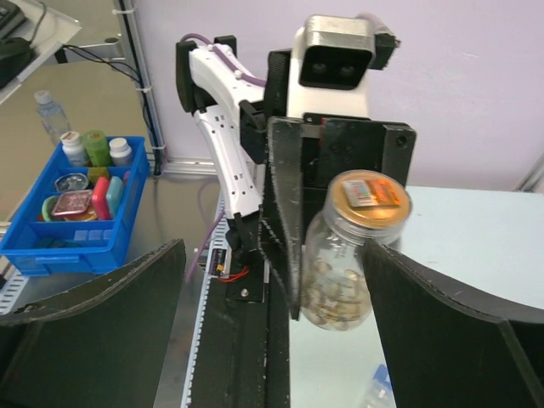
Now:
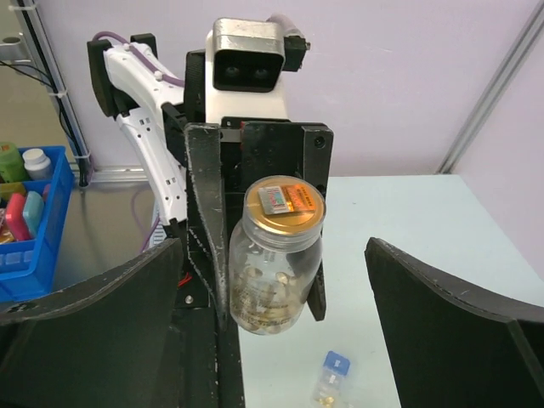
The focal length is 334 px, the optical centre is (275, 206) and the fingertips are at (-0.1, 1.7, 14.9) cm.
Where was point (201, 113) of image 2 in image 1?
[280, 110]
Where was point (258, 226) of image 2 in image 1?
[342, 216]
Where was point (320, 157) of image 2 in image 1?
[400, 157]
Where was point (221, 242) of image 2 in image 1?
[296, 233]
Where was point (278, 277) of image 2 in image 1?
[347, 274]
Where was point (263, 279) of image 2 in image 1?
[332, 274]
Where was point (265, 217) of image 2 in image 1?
[350, 208]
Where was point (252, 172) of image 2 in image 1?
[328, 169]
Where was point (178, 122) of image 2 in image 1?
[254, 119]
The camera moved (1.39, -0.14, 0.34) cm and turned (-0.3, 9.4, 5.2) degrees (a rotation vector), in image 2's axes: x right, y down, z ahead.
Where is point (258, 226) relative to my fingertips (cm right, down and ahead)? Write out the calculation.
Same point in image 1: (342, 216)
Lens distortion: small
Corrected for the turn = (342, 216) rotated by (0.3, -9.4, -5.2) degrees = (287, 211)
Disparity in x = 287 - 258 = 29 px
Pixels from centre = 287 - 275 = 12 px
Depth = (focal length * move right - pixels from centre * move ahead) / disparity = (334 * 1.39 - 12 * 0.34) / 29 = (464.26 - 4.08) / 29 = 460.18 / 29 = 15.9 cm
Right of the camera = (x - centre x) * depth / focal length = (258 - 275) * 15.9 / 334 = -0.8 cm
Down from the camera = (y - centre y) * depth / focal length = (226 - 206) * 15.9 / 334 = 1.0 cm
Offset = (right, down, depth) - fingertips = (-0.8, 1.0, 15.9) - (-0.1, 1.7, 14.9) = (-0.7, -0.7, 1.0) cm
Would the fingertips close on that exact spot? maybe
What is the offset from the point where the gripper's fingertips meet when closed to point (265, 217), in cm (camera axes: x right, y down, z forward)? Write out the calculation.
Same point in image 1: (350, 208)
Lens distortion: small
Corrected for the turn = (350, 208) rotated by (0.3, -9.4, -5.2) degrees = (294, 202)
Disparity in x = 294 - 265 = 29 px
Pixels from centre = 294 - 275 = 19 px
Depth = (focal length * move right - pixels from centre * move ahead) / disparity = (334 * 1.39 - 19 * 0.34) / 29 = (464.26 - 6.46) / 29 = 457.8 / 29 = 15.8 cm
Right of the camera = (x - centre x) * depth / focal length = (265 - 275) * 15.8 / 334 = -0.5 cm
Down from the camera = (y - centre y) * depth / focal length = (217 - 206) * 15.8 / 334 = 0.5 cm
Offset = (right, down, depth) - fingertips = (-0.5, 0.5, 15.8) - (-0.1, 1.7, 14.9) = (-0.4, -1.2, 0.9) cm
Would the fingertips close on that exact spot? maybe
